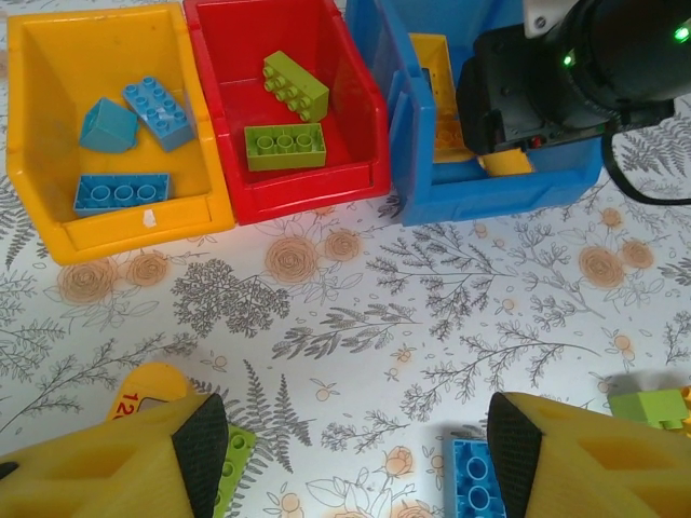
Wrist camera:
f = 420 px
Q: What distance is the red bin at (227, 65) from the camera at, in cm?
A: 37.5 cm
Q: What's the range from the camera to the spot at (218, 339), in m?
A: 0.294 m
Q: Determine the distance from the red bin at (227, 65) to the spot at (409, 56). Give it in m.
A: 0.182 m
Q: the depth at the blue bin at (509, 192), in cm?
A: 31.2 cm
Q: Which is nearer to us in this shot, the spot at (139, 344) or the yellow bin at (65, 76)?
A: the spot at (139, 344)
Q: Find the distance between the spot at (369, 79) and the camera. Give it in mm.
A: 312 mm
